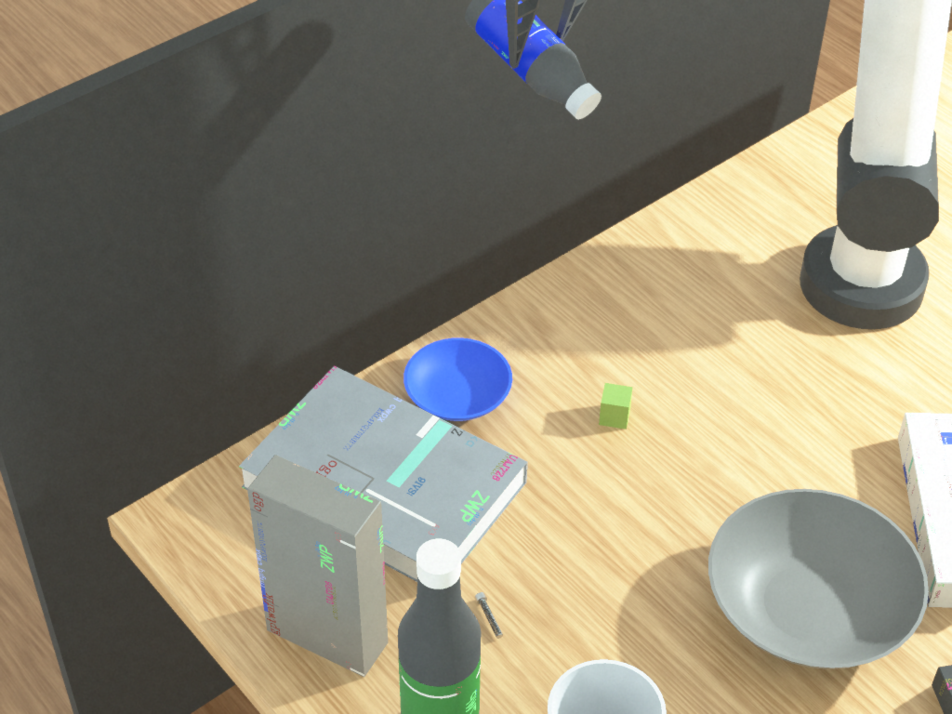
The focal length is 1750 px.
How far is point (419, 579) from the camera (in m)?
1.194
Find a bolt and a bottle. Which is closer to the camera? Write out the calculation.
Bolt: at (487, 612), depth ~ 142.6 cm
Bottle: at (439, 639), depth ~ 122.3 cm
Comparison: 122.3 < 142.6
Closer to the camera: bottle
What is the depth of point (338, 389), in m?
1.560
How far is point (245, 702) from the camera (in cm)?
219.1
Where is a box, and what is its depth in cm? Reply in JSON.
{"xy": [320, 563], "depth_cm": 130.4}
